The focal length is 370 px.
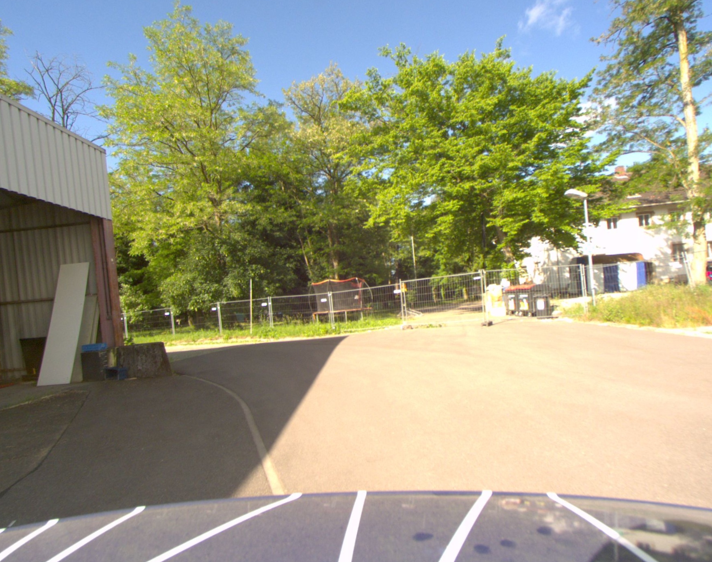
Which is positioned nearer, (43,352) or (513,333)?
(43,352)

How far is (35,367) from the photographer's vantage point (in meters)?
9.21

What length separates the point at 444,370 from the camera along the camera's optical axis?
6975 mm

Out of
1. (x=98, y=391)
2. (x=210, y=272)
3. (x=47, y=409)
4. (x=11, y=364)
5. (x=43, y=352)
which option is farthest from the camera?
(x=210, y=272)

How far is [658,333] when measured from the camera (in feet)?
29.6

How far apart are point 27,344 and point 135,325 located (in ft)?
134

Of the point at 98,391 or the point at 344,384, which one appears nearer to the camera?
the point at 344,384

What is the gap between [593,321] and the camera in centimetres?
1192

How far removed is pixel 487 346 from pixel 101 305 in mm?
9525

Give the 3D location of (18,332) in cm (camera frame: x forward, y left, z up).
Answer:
(946, 849, -132)

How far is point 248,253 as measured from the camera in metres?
20.4

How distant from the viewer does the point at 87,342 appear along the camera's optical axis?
28.7 ft

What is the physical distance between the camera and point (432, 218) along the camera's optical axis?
22.9 metres

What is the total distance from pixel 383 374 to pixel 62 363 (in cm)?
742

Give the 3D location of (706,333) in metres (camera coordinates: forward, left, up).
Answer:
(8.23, -8.05, -1.21)

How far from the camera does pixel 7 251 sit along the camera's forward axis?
9.57m

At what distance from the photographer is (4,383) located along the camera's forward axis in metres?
9.40

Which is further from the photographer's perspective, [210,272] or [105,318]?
[210,272]

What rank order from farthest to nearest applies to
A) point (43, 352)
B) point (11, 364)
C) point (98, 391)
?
1. point (11, 364)
2. point (43, 352)
3. point (98, 391)

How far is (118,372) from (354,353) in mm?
5836

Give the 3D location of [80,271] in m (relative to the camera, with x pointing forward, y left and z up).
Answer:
(9.36, 6.81, 0.20)

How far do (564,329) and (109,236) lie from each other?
42.2 feet

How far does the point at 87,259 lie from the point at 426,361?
28.4ft
